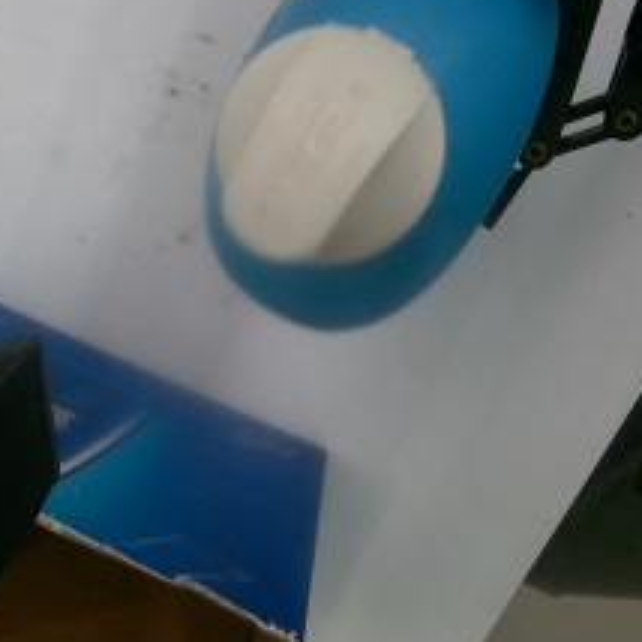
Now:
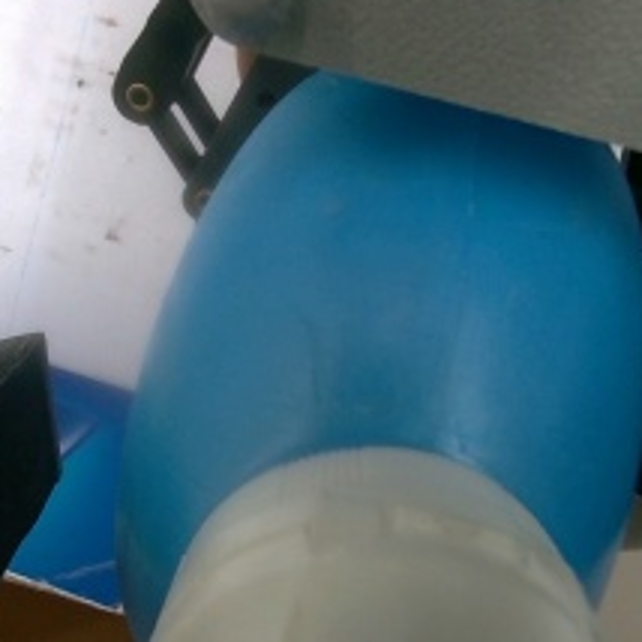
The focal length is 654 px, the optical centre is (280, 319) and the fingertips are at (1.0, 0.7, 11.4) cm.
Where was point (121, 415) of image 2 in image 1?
[178, 410]
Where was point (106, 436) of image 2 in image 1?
[163, 425]
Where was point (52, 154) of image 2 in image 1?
[137, 156]
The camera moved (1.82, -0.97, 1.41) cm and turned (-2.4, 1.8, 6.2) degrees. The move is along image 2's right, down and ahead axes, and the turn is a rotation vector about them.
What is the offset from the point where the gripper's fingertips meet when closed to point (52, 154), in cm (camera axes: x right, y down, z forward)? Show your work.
Same point in image 1: (137, 156)
Lens distortion: small
With the camera's turn undone = (137, 156) rotated by (2.4, -1.8, -6.2) degrees = (95, 143)
Parallax in x = 95 - 52 = 43 px
Pixels from centre = 95 - 280 = -185 px
Depth = (focal length · move right - pixels from centre · move ahead) / parallax = (654 · 1.82 - (-185) · 1.41) / 43 = (1190.28 - (-260.85)) / 43 = 1451.13 / 43 = 33.7 cm
Right of the camera = (x - centre x) · depth / focal length = (52 - 280) · 33.7 / 654 = -11.7 cm
Down from the camera = (y - centre y) · depth / focal length = (154 - 319) · 33.7 / 654 = -8.5 cm
Offset = (right, down, depth) - fingertips = (-11.7, -8.5, 33.7) - (1.0, 0.7, 11.4) = (-12.7, -9.2, 22.3) cm
Between the fingers? no
